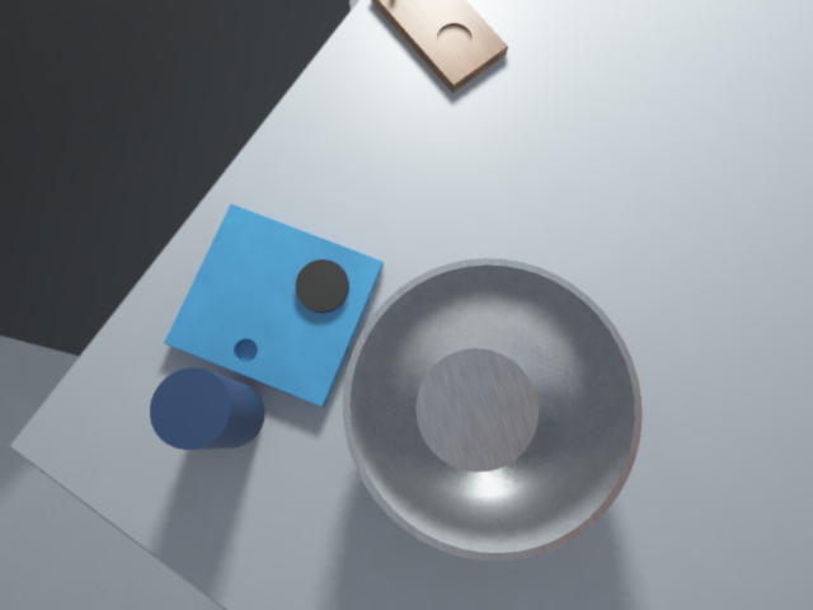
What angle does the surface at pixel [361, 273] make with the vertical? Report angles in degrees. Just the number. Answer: 90
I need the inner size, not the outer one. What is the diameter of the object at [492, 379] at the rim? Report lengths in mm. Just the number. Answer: 167
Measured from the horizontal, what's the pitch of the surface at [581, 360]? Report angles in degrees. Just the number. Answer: 60
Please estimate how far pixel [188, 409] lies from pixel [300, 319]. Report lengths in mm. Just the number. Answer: 113
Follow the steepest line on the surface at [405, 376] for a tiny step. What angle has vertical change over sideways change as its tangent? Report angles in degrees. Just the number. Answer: 39
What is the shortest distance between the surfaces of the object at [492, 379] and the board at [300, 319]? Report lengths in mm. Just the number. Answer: 31
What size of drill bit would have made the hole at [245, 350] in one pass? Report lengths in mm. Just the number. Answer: 17
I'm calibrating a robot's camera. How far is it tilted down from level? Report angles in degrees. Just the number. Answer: 78
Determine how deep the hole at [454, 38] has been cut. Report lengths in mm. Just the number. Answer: 3
